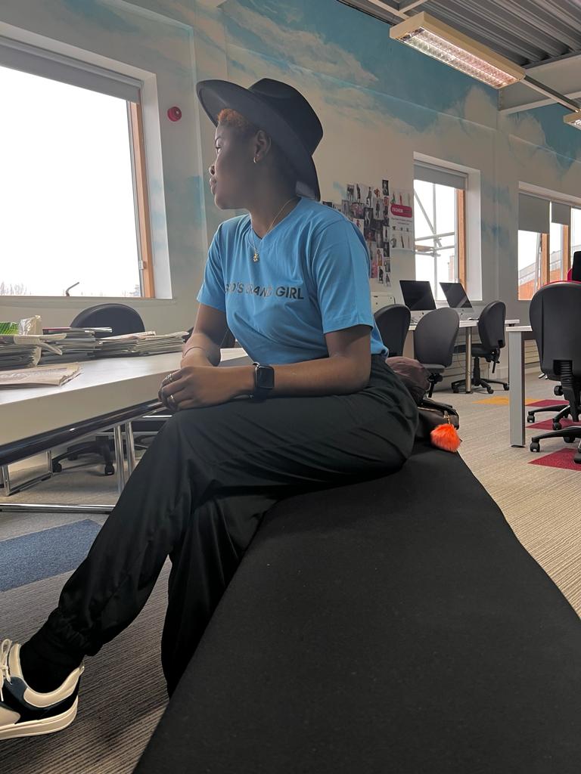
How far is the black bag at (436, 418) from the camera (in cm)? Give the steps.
Opposite edges: (427, 397), (427, 441)
Real size ≈ 11.6 cm
Apparent size = 441 − 397 = 44 px
Focal length ≈ 570 px
Distance = focal length × real size / apparent size = 570 × 11.6 / 44 = 150.3 cm
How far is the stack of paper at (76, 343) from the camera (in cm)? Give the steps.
Opposite edges: (43, 342), (112, 337)
Real size ≈ 15.4 cm
Apparent size = √((112 − 43)² + (342 − 337)²) = 69 px
Distance = focal length × real size / apparent size = 570 × 15.4 / 69 = 127.2 cm
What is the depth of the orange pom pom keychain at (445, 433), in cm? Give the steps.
Opposite edges: (436, 425), (456, 451)
Real size ≈ 8.1 cm
Apparent size = √((456 − 436)² + (451 − 425)²) = 33 px
Distance = focal length × real size / apparent size = 570 × 8.1 / 33 = 139.9 cm
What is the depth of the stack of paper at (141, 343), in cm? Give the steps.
Opposite edges: (97, 346), (185, 341)
Real size ≈ 22.2 cm
Apparent size = √((185 − 97)² + (346 − 341)²) = 88 px
Distance = focal length × real size / apparent size = 570 × 22.2 / 88 = 143.8 cm
